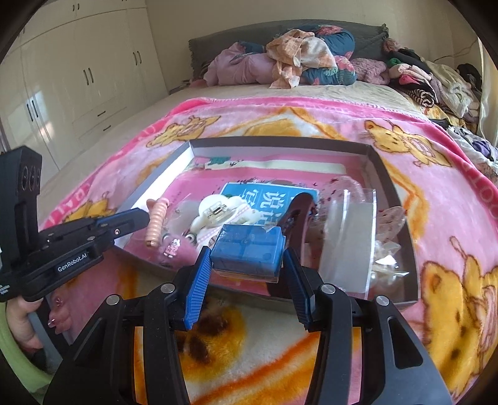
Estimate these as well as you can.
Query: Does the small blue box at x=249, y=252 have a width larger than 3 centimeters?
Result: Yes.
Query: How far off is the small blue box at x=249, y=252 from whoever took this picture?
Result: Approx. 109 millimeters.
